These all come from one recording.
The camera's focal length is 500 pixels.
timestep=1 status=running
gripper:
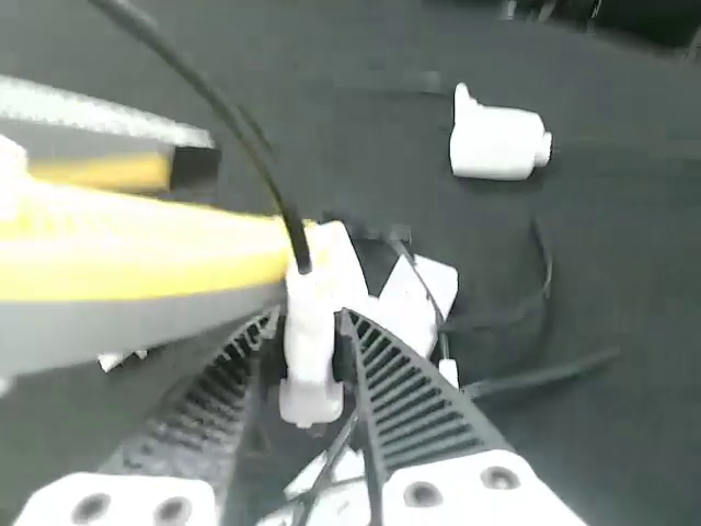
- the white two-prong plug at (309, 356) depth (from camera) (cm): 11.5
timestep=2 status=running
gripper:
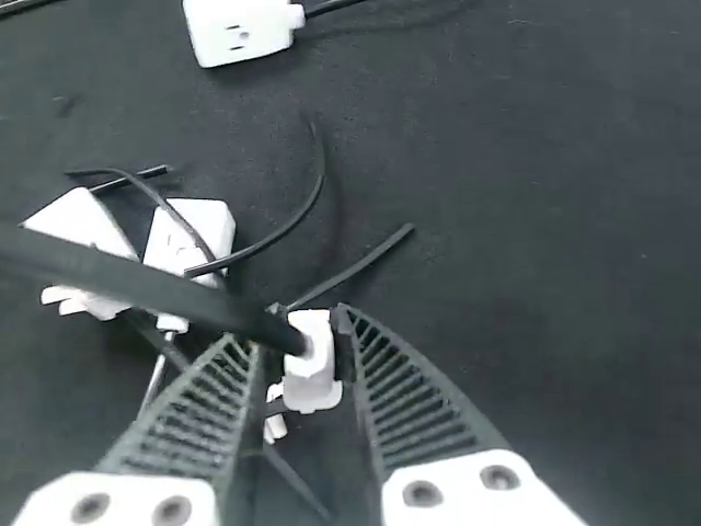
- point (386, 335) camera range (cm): 11.4
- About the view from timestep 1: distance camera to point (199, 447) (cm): 8.4
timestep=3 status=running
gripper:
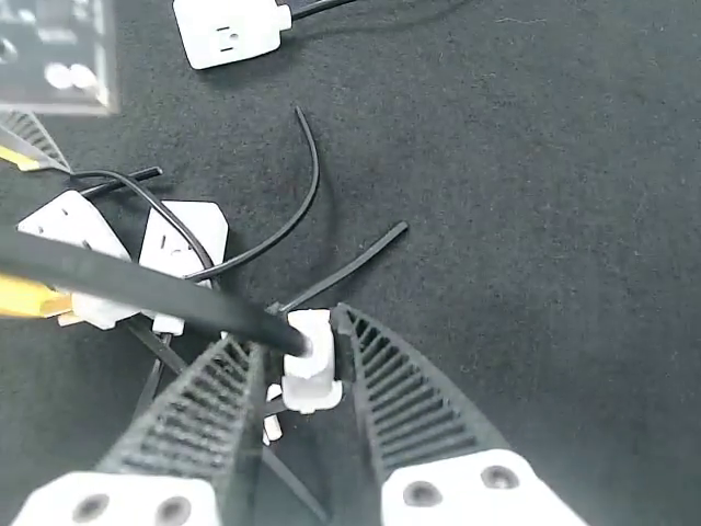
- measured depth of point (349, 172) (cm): 24.1
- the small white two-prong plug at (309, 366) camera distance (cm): 11.8
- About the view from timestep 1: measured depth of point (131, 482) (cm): 7.5
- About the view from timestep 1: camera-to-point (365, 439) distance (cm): 9.2
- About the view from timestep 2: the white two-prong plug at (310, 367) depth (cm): 11.8
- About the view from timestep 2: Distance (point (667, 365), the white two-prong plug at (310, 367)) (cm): 16.3
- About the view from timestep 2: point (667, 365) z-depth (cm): 20.1
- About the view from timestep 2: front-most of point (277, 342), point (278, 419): point (277, 342)
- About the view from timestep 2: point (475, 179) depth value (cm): 23.7
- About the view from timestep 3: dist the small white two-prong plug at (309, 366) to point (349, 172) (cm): 14.1
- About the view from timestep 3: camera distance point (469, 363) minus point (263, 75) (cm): -6.1
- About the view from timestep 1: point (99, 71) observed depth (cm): 38.4
